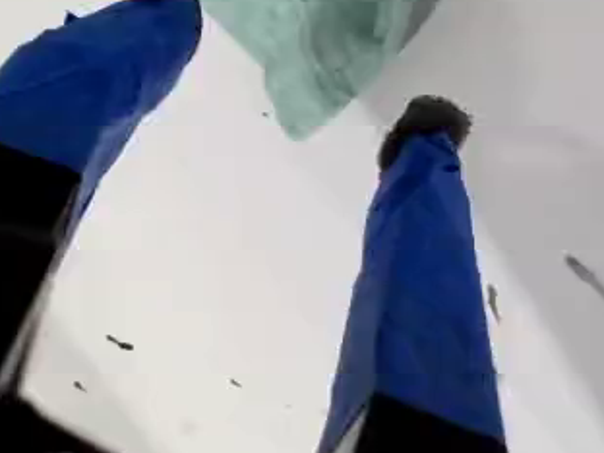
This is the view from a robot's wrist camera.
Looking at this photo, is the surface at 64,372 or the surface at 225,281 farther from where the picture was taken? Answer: The surface at 64,372
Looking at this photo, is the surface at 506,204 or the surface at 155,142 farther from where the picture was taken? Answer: The surface at 155,142
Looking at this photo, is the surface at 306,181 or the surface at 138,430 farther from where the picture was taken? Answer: The surface at 138,430
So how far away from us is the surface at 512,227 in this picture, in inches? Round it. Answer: ~8 inches
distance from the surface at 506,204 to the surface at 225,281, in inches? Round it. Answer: ~4 inches
